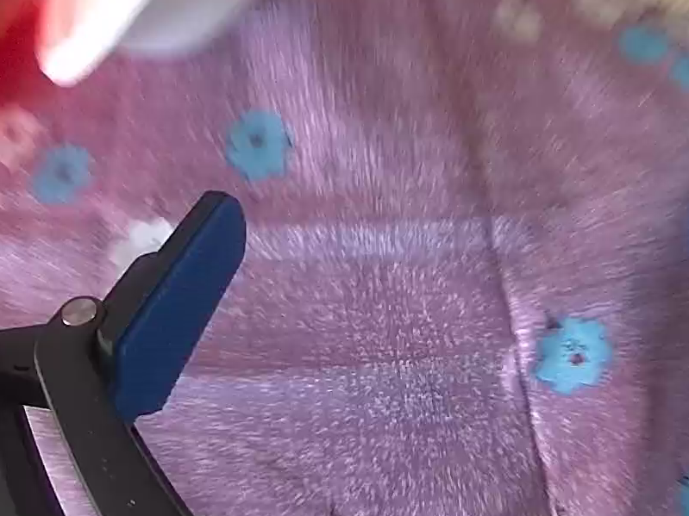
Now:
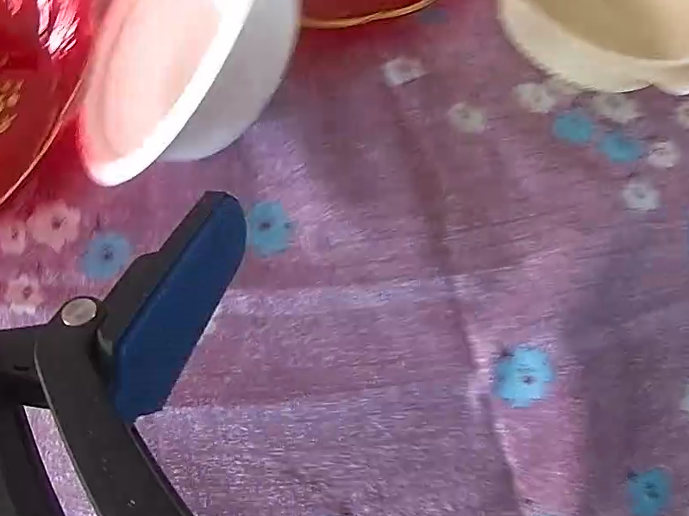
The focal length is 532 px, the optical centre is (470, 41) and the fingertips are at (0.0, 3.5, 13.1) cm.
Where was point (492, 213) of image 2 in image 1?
[542, 140]
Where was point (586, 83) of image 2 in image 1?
out of view
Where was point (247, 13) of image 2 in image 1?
out of view
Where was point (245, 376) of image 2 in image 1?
[216, 338]
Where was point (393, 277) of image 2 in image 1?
[415, 215]
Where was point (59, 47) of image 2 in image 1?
out of view
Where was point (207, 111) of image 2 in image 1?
out of view
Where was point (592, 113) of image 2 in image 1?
[664, 29]
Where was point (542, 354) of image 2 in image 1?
[599, 327]
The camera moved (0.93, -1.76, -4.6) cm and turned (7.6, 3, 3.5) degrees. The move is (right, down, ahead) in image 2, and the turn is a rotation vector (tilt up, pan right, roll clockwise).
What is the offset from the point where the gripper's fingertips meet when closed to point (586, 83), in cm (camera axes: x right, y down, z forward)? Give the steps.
Match in image 1: out of view, so can't triangulate
Depth by eye ≈ 25.7 cm
Right of the camera = (x - centre x) * depth / focal length = (586 - 470) * 25.7 / 532 = 5.6 cm
Down from the camera = (y - centre y) * depth / focal length = (83 - 41) * 25.7 / 532 = 2.0 cm
From the fingertips = (right, down, depth) - fingertips = (5.6, 2.0, 25.7) - (0.0, 3.5, 13.1) = (5.6, -1.5, 12.6) cm
Would closing now pinch that exact spot? no
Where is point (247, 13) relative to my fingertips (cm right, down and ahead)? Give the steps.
Match in image 1: out of view, so can't triangulate
Depth by eye ≈ 15.0 cm
Right of the camera ≈ -6.7 cm
Down from the camera ≈ -0.8 cm
From the fingertips = (right, down, depth) - fingertips = (-6.7, -0.8, 15.0) - (0.0, 3.5, 13.1) = (-6.7, -4.3, 1.9) cm
Would closing now pinch that exact spot? no
